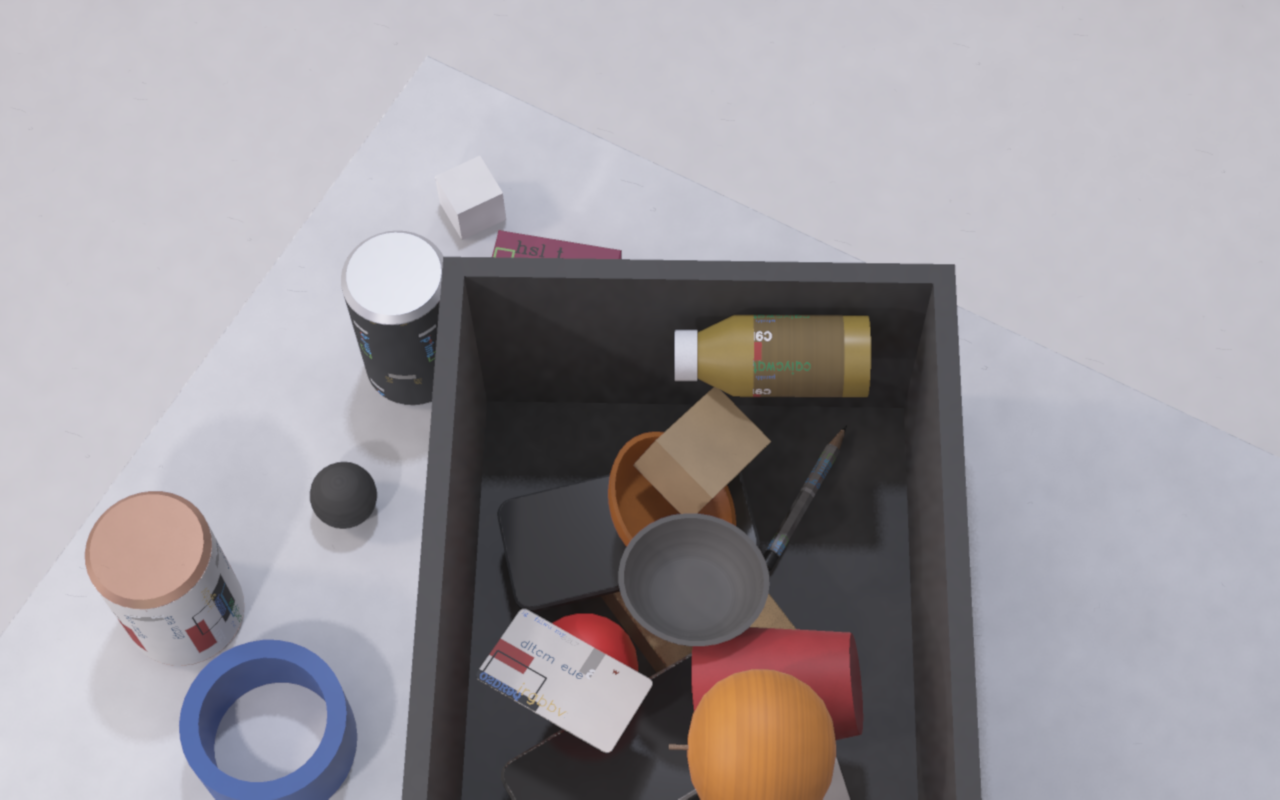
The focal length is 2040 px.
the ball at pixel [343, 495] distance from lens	1.27 meters
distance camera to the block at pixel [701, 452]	1.19 meters
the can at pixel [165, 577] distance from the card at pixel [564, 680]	0.24 meters
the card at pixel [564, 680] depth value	1.14 meters
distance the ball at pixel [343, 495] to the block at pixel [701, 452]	0.24 meters
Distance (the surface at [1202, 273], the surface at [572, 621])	1.35 meters
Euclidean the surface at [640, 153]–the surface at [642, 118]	0.05 meters
